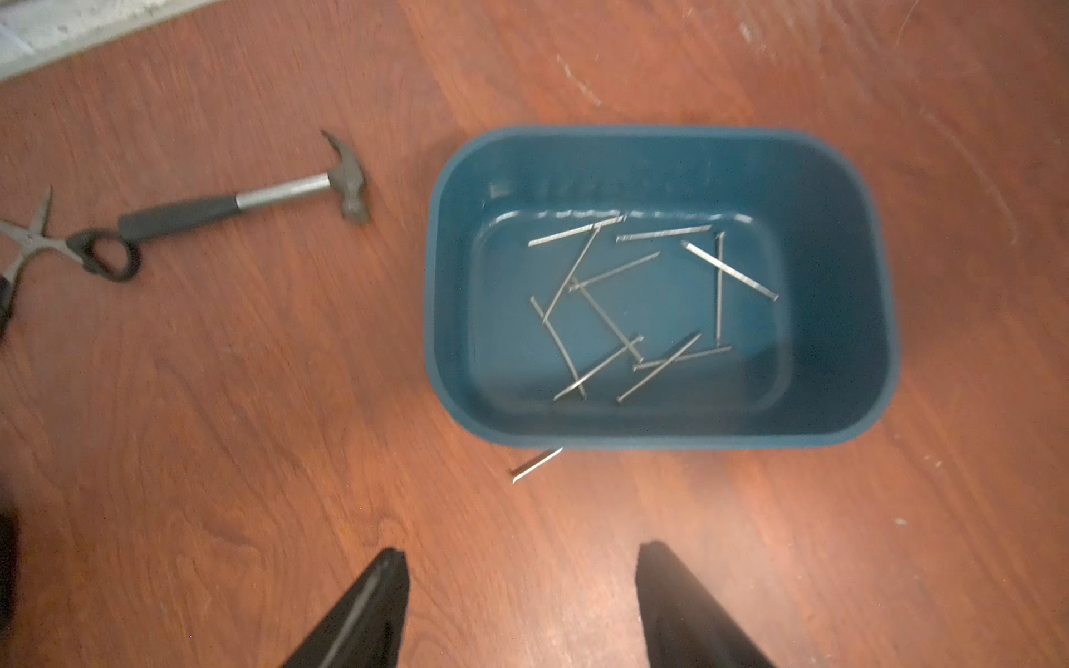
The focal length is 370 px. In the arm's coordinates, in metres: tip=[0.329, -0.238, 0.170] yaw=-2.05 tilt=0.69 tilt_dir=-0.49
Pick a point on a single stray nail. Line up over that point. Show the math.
Single stray nail: pixel (537, 463)
Going straight down, the gripper lands at: (526, 475)
Error right in the image: about 0.007 m
Error up in the image: about 0.007 m
Image right, in the arm's axes = (cos(yaw), sin(yaw)) = (cos(-2.05), sin(-2.05)) = (-0.461, -0.887)
Image up, in the arm's axes = (-sin(yaw), cos(yaw)) = (0.887, -0.461)
Move = error right * image right + error up * image up = 0.007 * (-0.461, -0.887) + 0.007 * (0.887, -0.461) = (0.003, -0.009) m
New position = tip + move = (0.329, -0.238) + (0.003, -0.009) = (0.332, -0.247) m
Distance to move = sqrt(0.003^2 + (-0.009)^2) = 0.009 m
Lined up before the move (within 0.02 m)? 0.009 < 0.02, so yes
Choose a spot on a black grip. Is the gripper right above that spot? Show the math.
Black grip: pixel (232, 202)
Going straight down, the gripper lands at: (526, 475)
Error right in the image: about -0.206 m
Error up in the image: about 0.173 m
Image right, in the arm's axes = (cos(yaw), sin(yaw)) = (cos(-2.05), sin(-2.05)) = (-0.461, -0.887)
Image up, in the arm's axes = (-sin(yaw), cos(yaw)) = (0.887, -0.461)
Move = error right * image right + error up * image up = -0.206 * (-0.461, -0.887) + 0.173 * (0.887, -0.461) = (0.248, 0.103) m
New position = tip + move = (0.329, -0.238) + (0.248, 0.103) = (0.577, -0.135) m
Distance to move = sqrt(0.248^2 + 0.103^2) = 0.269 m
Lined up (within 0.02 m)? 0.269 >= 0.02, so no
